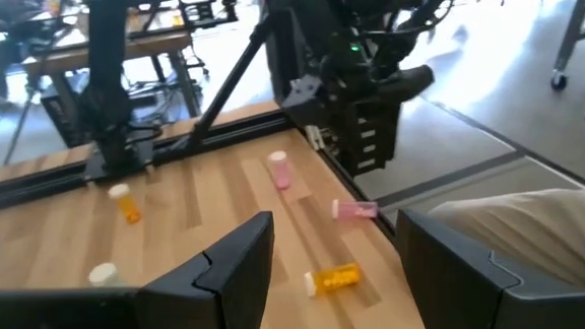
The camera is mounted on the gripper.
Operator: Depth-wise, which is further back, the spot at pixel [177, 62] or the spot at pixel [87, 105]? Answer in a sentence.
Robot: For the spot at pixel [177, 62] versus the spot at pixel [87, 105], the deeper object is the spot at pixel [177, 62].
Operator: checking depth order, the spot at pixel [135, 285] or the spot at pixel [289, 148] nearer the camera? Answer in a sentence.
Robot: Comparing the spot at pixel [135, 285] and the spot at pixel [289, 148], the smaller distance from the camera belongs to the spot at pixel [135, 285].
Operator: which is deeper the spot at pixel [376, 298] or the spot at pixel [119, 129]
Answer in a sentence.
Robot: Of the pair the spot at pixel [376, 298] and the spot at pixel [119, 129], the one farther out is the spot at pixel [119, 129].
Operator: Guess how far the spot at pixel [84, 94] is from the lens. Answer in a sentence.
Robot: The distance between the lens and the spot at pixel [84, 94] is 557 millimeters.
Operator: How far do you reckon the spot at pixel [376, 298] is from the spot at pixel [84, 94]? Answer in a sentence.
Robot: The estimated distance from the spot at pixel [84, 94] to the spot at pixel [376, 298] is 550 millimeters.
